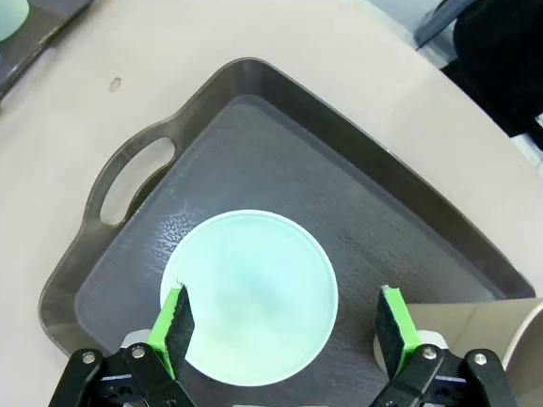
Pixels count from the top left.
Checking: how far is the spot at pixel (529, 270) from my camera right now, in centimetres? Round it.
30cm.
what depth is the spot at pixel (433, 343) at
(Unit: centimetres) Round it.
9cm.
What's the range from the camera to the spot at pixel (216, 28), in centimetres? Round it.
31cm.
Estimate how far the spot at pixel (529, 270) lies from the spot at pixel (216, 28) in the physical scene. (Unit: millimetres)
421mm.
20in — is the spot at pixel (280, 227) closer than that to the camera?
Yes.
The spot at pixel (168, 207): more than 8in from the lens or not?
Yes.
